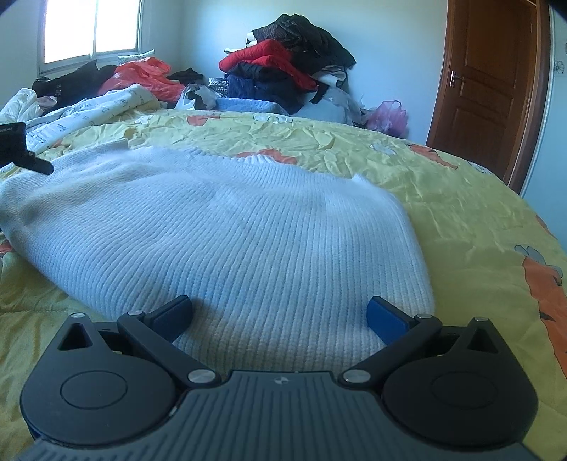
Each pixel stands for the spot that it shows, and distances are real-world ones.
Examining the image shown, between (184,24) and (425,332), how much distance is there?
3.210 meters

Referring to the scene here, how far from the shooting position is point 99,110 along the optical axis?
528mm

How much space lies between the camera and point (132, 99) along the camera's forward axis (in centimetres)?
61.8

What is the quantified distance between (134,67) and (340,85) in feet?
4.902

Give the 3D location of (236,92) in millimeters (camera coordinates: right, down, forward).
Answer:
(-276, -912, 1470)

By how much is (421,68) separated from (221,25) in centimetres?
189.9

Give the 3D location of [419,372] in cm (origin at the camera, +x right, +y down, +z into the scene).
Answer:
(3.5, 3.4, 5.3)

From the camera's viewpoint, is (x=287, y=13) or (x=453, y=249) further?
(x=287, y=13)

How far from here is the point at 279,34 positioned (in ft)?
4.660

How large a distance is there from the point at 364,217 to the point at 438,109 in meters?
2.163

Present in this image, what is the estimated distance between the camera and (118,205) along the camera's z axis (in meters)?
0.200

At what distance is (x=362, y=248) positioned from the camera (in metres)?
0.178

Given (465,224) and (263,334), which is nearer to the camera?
(263,334)

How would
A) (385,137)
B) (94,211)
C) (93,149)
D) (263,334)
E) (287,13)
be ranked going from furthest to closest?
(287,13) > (385,137) > (93,149) > (94,211) > (263,334)

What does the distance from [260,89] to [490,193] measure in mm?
1451

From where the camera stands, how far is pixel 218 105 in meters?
0.886

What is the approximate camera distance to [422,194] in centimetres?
33.0

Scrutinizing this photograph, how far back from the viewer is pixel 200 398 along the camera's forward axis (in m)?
0.047

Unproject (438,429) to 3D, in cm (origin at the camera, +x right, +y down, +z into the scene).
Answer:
(3.1, 3.8, 3.4)

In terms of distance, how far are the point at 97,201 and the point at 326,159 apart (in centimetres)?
34.1

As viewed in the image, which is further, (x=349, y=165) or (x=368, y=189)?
(x=349, y=165)

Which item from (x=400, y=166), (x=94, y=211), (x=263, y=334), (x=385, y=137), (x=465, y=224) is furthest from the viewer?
(x=385, y=137)

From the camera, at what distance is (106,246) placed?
151 millimetres
